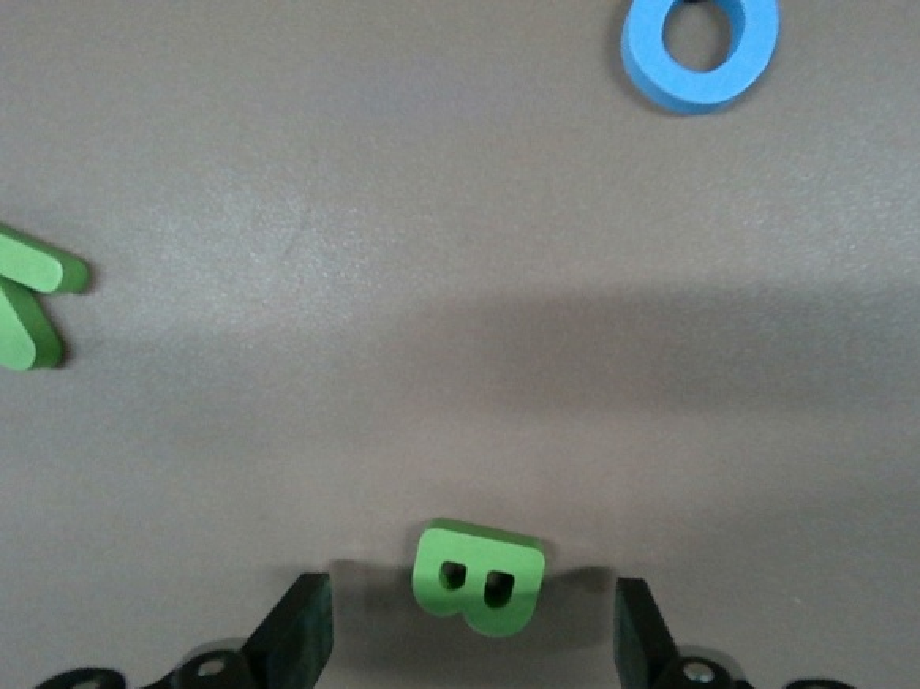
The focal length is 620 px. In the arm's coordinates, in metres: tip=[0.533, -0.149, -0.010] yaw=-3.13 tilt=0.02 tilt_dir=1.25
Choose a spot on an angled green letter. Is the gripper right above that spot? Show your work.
Angled green letter: pixel (30, 304)
Spot straight below the gripper: (472, 617)
Offset right in the image ≈ -0.104 m
Offset up in the image ≈ 0.086 m
Image right, in the arm's axes = (cos(yaw), sin(yaw)) = (cos(-3.13), sin(-3.13)) = (-1.000, -0.012)
Image up, in the arm's axes = (-sin(yaw), cos(yaw)) = (0.012, -1.000)
Move = offset right × image right + offset up × image up = -0.104 × (-1.000, -0.012) + 0.086 × (0.012, -1.000) = (0.105, -0.085) m
Target = tip + move = (0.533, -0.149) + (0.105, -0.085) = (0.638, -0.234) m
Length of the move = √(0.105² + (-0.085)²) = 0.135 m
Lined up (within 0.02 m)? 0.135 ≥ 0.02, so no
